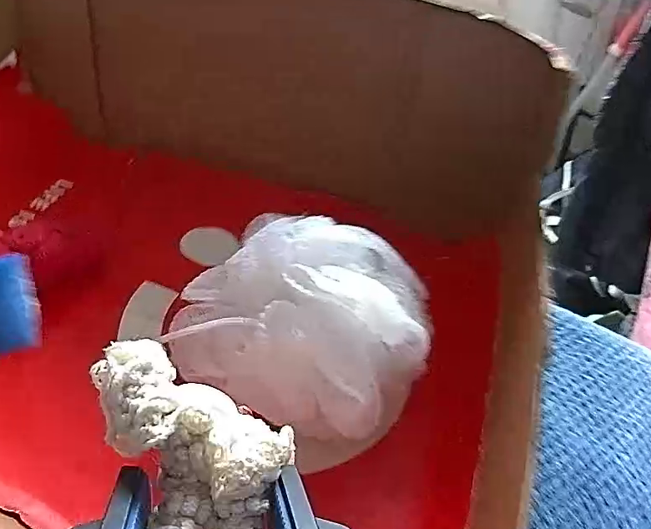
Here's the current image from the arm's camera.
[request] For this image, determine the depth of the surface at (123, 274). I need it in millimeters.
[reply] 235 millimeters
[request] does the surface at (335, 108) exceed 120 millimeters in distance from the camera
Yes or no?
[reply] yes
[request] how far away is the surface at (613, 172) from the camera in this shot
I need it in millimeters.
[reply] 804 millimeters
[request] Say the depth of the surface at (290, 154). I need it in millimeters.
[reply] 298 millimeters
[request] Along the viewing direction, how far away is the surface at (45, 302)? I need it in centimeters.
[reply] 21.0 centimeters
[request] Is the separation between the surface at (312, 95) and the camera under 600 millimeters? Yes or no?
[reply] yes
